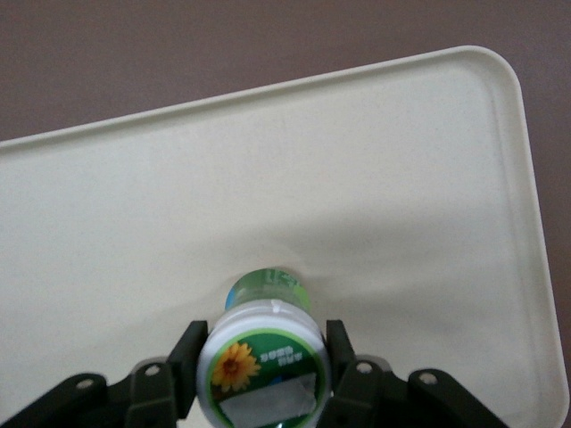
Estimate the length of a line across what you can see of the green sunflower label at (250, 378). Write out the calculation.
Physical size ≈ 4.6 cm
Edge pixels: (207, 378), (324, 378)
Size in the image = 324 − 207 = 117 px
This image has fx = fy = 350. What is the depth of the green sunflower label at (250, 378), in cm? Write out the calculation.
Distance = focal length × physical size / size in the image = 350 × 4.6 / 117 = 13.8 cm
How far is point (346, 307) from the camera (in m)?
0.229
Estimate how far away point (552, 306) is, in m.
0.226
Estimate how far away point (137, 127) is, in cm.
21.6
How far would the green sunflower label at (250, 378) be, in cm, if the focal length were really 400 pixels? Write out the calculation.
Distance = focal length × physical size / size in the image = 400 × 4.6 / 117 = 15.7 cm
